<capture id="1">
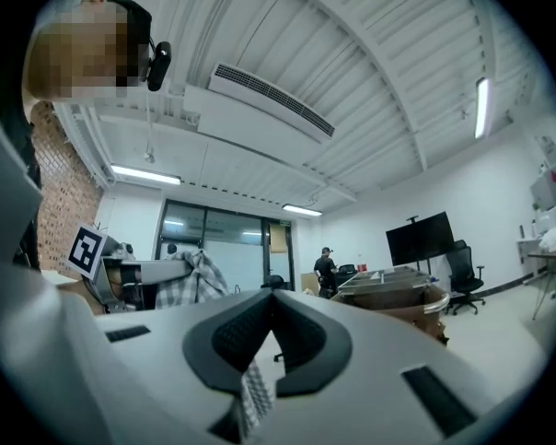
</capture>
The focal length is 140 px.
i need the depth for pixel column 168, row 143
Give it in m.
1.61 meters
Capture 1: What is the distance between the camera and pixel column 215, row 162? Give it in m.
2.18 meters
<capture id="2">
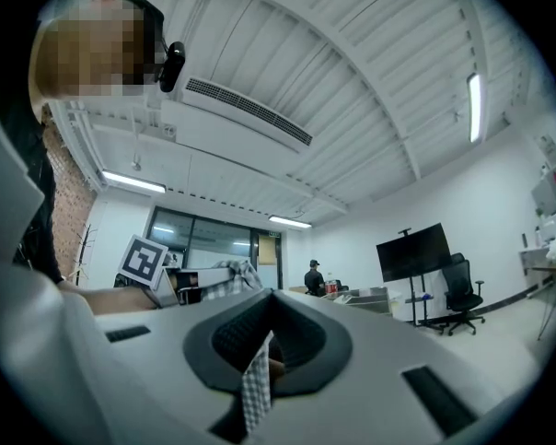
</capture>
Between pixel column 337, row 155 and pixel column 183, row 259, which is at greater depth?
pixel column 183, row 259
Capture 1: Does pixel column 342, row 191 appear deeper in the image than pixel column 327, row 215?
no
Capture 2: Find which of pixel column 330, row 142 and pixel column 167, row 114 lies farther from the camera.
pixel column 330, row 142
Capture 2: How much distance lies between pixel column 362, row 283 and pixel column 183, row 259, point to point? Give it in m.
4.10 meters
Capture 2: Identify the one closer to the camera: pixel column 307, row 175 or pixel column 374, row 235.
pixel column 307, row 175
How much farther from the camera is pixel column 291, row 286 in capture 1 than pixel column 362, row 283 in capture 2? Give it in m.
1.07 meters
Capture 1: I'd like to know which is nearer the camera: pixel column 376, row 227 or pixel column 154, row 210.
pixel column 154, row 210
